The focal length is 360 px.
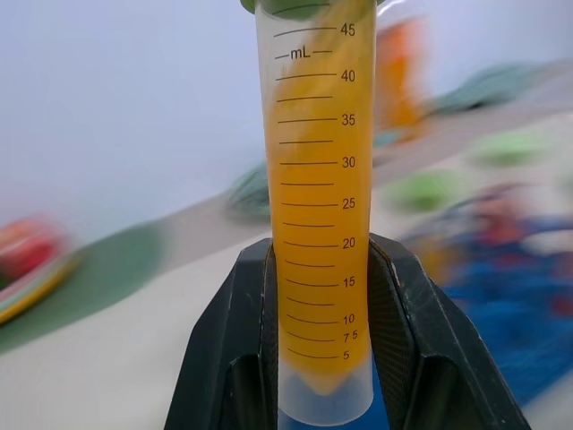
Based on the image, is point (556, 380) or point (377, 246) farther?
point (556, 380)

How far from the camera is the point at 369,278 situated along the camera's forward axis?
0.297ft

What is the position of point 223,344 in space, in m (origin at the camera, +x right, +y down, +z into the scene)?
(-0.011, 0.022, 0.061)

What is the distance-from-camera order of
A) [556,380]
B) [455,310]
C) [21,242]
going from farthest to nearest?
[21,242]
[556,380]
[455,310]

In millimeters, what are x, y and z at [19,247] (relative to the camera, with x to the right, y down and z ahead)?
(-379, 43, 500)

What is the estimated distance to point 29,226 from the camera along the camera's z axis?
0.521m

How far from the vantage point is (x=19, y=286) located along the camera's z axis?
1.451ft

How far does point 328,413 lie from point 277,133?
0.078 meters

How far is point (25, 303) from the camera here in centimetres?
43.9

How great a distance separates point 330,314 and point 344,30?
0.065 metres

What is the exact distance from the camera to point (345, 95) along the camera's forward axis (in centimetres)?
7.5

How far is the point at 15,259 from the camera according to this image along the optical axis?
49.4 centimetres

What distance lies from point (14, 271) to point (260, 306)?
0.548m

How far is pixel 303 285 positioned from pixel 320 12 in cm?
6.1

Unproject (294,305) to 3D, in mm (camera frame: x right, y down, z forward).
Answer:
(2, 23, 92)

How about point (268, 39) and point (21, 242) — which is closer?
point (268, 39)

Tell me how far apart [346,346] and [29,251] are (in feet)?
1.834

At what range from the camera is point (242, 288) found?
0.239 feet

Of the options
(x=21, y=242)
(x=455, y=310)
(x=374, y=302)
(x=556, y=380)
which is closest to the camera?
(x=455, y=310)

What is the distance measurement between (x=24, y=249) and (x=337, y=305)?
563mm

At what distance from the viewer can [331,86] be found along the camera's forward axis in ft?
0.243

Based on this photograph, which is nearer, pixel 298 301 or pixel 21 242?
pixel 298 301

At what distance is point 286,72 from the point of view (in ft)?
0.248
